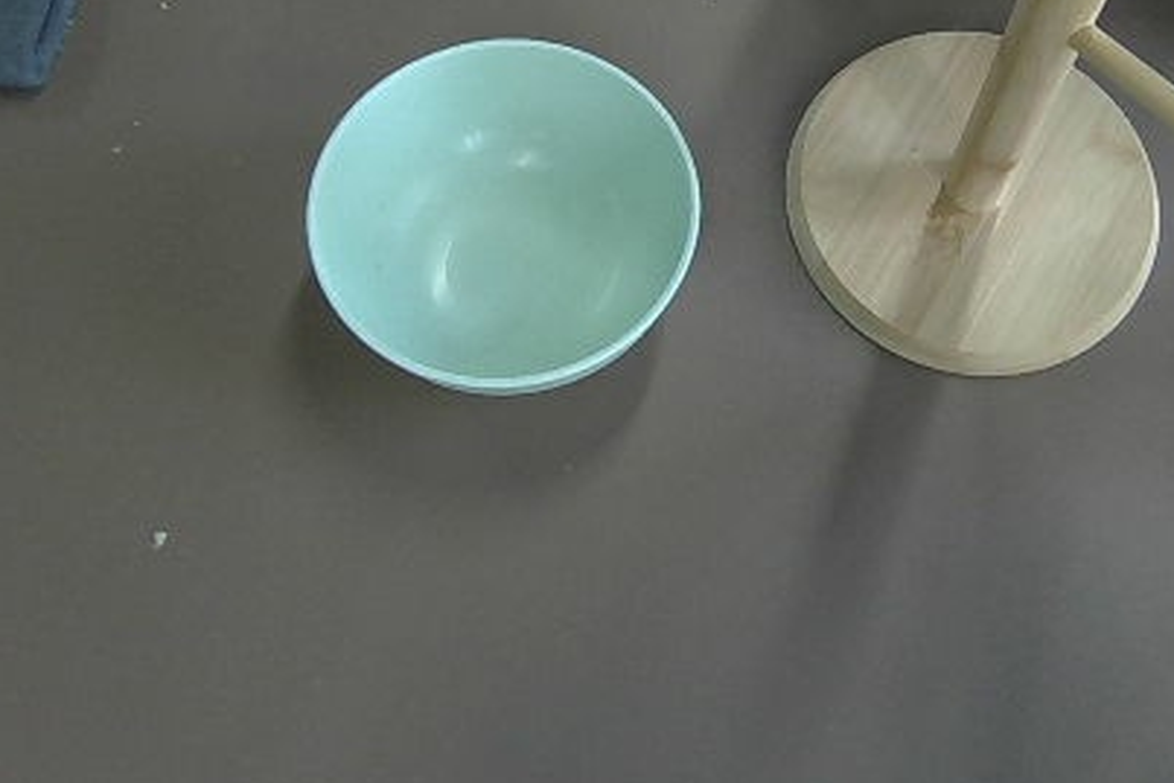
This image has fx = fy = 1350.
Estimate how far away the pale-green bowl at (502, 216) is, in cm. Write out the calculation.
Real size ≈ 13.4 cm
Opposite edges: (307, 215), (697, 215)
Apparent size = 697 - 307 = 390 px
Distance from the camera = focal length · real size / apparent size = 1350 · 13.4 / 390 = 46.4 cm
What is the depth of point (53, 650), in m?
0.45
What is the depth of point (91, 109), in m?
0.53
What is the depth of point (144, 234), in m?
0.51
